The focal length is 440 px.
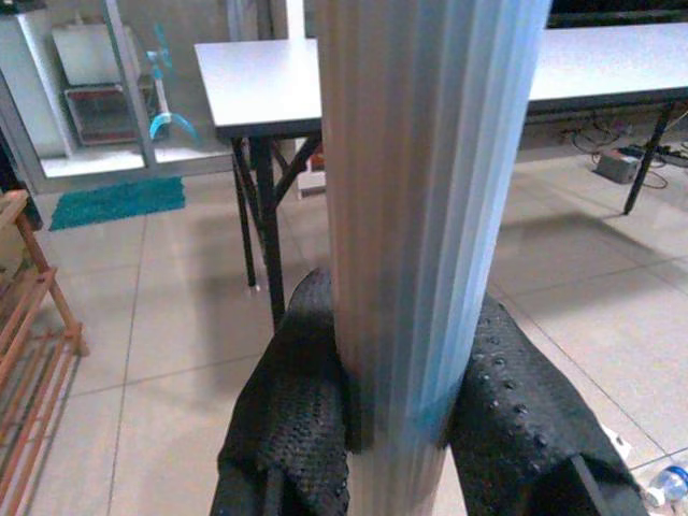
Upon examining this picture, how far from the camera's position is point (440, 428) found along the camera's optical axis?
0.07 m

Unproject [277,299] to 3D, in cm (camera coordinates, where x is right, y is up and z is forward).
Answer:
(-11.7, -7.2, 73.0)

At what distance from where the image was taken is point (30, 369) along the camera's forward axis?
995 millimetres

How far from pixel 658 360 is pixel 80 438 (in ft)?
4.52

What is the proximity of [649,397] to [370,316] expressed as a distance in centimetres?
124.2

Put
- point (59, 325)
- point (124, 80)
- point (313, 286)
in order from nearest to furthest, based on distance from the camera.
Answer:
point (313, 286) → point (59, 325) → point (124, 80)

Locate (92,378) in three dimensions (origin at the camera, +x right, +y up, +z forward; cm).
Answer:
(-60.3, -29.0, 102.8)

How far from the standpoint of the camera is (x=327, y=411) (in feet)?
0.20

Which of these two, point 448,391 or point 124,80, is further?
point 124,80

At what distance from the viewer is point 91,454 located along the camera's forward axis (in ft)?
2.90

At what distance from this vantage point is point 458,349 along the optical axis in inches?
2.43

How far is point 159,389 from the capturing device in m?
1.01

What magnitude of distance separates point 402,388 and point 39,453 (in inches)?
43.50

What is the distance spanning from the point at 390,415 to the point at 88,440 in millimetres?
1063

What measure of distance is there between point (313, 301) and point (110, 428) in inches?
41.31

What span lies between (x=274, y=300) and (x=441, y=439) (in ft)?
2.19

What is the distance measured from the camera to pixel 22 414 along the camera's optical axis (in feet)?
3.04

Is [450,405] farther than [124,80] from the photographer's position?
No

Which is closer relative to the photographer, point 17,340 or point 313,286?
point 313,286

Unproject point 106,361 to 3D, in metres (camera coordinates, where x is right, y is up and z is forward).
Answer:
(-0.593, -0.260, 1.071)

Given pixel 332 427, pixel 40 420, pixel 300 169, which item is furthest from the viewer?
pixel 40 420

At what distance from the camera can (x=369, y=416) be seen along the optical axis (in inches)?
2.74

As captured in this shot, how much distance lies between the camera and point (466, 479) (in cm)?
6.9
